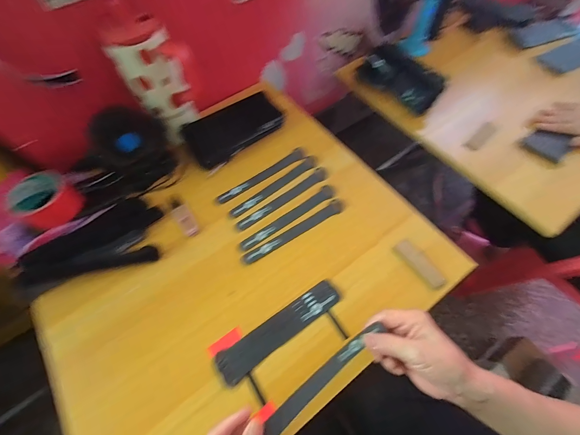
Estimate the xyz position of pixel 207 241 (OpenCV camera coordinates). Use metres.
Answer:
(-0.144, 0.043, 0.446)

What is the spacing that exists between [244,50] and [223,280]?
55.6 centimetres

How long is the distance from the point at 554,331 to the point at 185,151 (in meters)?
1.272

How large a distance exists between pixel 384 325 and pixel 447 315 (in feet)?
2.518

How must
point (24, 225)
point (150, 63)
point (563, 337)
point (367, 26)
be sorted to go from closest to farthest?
point (150, 63)
point (24, 225)
point (367, 26)
point (563, 337)

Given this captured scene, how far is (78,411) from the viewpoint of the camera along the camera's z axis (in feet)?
1.116

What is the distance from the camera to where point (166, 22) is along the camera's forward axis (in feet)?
1.657

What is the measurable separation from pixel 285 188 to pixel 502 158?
1.623 feet

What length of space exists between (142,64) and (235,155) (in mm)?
211

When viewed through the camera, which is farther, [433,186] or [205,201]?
[433,186]

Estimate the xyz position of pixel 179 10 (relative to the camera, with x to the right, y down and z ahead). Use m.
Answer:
(-0.219, -0.410, 0.507)

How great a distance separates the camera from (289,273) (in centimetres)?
42.1

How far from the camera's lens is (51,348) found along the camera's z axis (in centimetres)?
37.0

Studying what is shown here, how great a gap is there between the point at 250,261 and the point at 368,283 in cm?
19.4

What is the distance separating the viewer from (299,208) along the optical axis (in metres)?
0.458

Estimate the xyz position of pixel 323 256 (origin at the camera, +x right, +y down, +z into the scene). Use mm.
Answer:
(57, 66, 433)

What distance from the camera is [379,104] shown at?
638 millimetres

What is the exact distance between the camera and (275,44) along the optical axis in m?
0.636

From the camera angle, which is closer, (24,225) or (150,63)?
(150,63)

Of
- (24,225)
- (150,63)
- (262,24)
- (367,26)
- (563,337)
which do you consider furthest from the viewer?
(563,337)

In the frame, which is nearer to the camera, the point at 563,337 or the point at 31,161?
the point at 31,161

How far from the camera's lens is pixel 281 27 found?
1.996ft

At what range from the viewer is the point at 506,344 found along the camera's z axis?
0.704 meters
